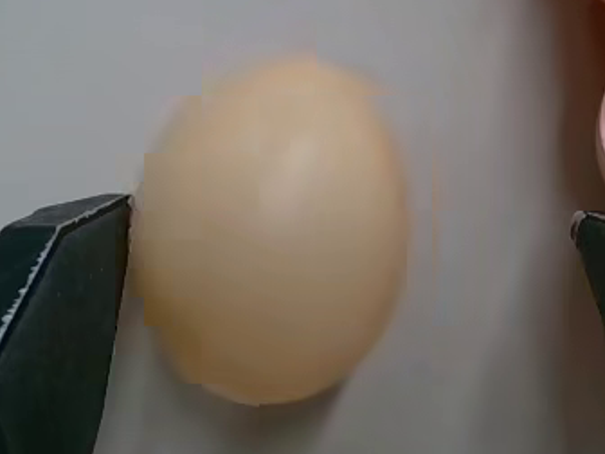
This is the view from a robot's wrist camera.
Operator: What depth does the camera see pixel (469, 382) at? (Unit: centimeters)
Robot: That's 11.4 centimeters.
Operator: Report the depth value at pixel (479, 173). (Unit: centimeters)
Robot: Roughly 12.4 centimeters.
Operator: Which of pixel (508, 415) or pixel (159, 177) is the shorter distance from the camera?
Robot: Pixel (159, 177) sits closer.
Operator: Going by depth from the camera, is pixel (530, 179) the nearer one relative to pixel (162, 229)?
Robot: No.
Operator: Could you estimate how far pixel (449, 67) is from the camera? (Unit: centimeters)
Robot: About 13.0 centimeters.
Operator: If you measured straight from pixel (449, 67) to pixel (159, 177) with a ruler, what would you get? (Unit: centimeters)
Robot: Somewhere around 6.3 centimeters.
